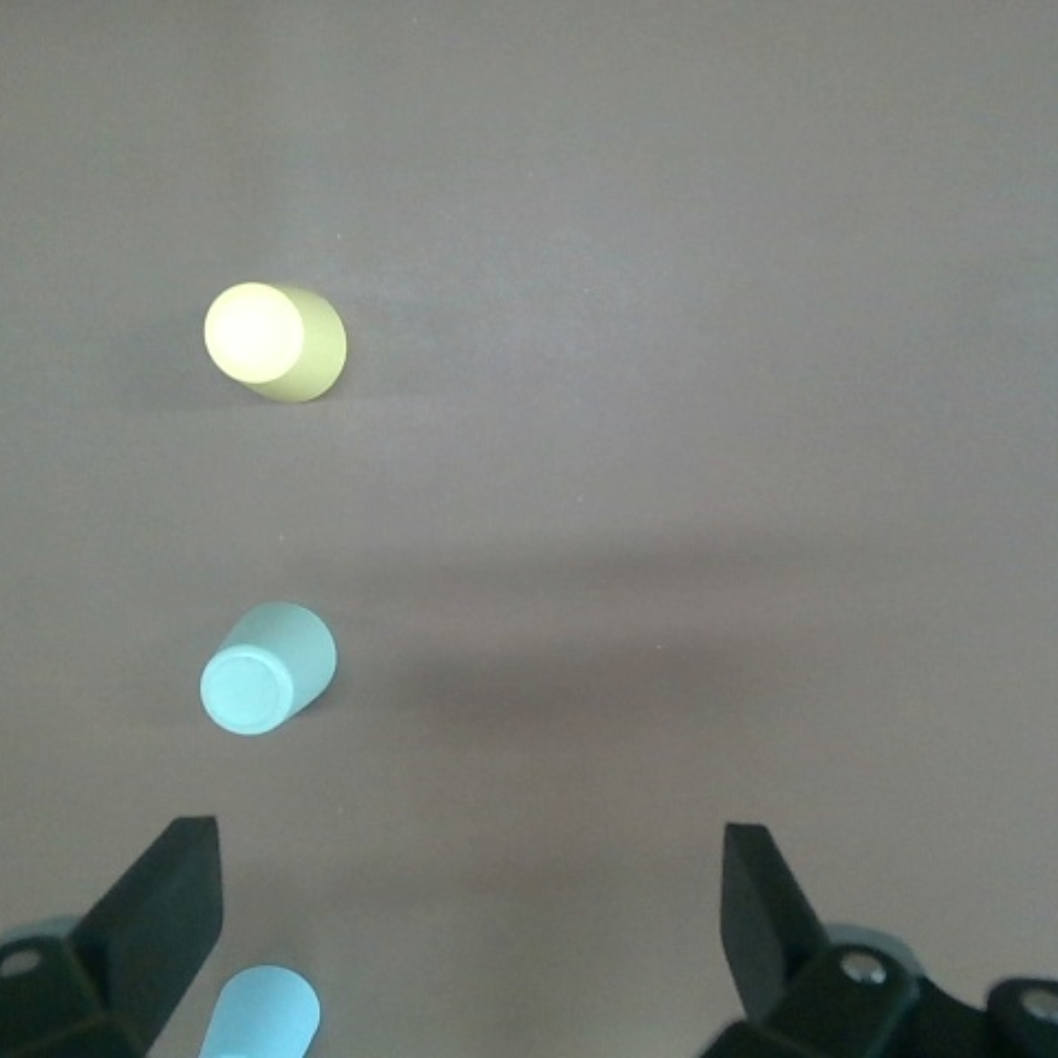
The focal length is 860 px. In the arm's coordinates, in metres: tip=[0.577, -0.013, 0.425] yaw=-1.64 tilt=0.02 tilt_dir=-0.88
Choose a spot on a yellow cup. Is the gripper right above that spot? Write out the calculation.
Yellow cup: pixel (272, 340)
Spot straight below the gripper: (504, 557)
Offset right in the image ≈ -0.129 m
Offset up in the image ≈ 0.136 m
Image right, in the arm's axes = (cos(yaw), sin(yaw)) = (cos(-1.64), sin(-1.64)) = (-0.069, -0.998)
Image up, in the arm's axes = (-sin(yaw), cos(yaw)) = (0.998, -0.069)
Move = offset right × image right + offset up × image up = -0.129 × (-0.069, -0.998) + 0.136 × (0.998, -0.069) = (0.145, 0.119) m
New position = tip + move = (0.577, -0.013) + (0.145, 0.119) = (0.722, 0.106) m
Length of the move = √(0.145² + 0.119²) = 0.188 m
Lined up (within 0.02 m)? 0.188 ≥ 0.02, so no
